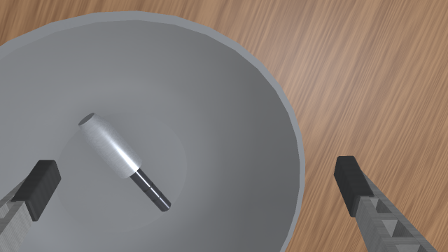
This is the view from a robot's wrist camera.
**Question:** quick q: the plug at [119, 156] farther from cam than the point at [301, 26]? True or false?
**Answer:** False.

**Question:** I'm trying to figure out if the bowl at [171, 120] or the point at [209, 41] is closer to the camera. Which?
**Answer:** The point at [209, 41].

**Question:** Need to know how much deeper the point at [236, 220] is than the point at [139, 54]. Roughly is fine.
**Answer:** 4 cm.

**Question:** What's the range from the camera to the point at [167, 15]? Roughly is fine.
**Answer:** 13 cm.

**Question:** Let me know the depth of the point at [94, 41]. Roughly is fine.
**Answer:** 13 cm.

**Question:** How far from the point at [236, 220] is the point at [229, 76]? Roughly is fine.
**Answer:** 8 cm.

